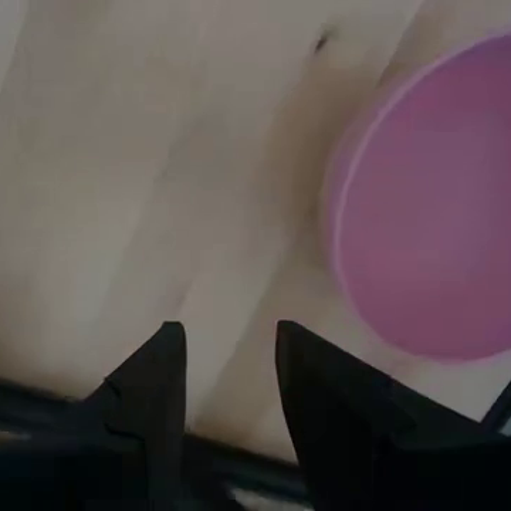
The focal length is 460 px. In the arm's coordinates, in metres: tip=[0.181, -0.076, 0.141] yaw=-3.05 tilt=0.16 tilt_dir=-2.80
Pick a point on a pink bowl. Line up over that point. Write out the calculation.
Pink bowl: pixel (484, 185)
Where the gripper would land: (169, 210)
Gap right in the image ≈ 0.172 m
Gap up in the image ≈ 0.014 m
Image right, in the arm's axes = (cos(yaw), sin(yaw)) = (cos(-3.05), sin(-3.05)) = (-0.996, -0.091)
Image up, in the arm's axes = (-sin(yaw), cos(yaw)) = (0.091, -0.996)
Move = gap right · image right + gap up · image up = 0.172 · (-0.996, -0.091) + 0.014 · (0.091, -0.996) = (-0.170, -0.030) m
Target = tip + move = (0.181, -0.076) + (-0.170, -0.030) = (0.011, -0.106) m
Distance to move = √((-0.170)² + (-0.030)²) = 0.173 m
Lined up before moving (within 0.02 m)? 0.173 ≥ 0.02, so no
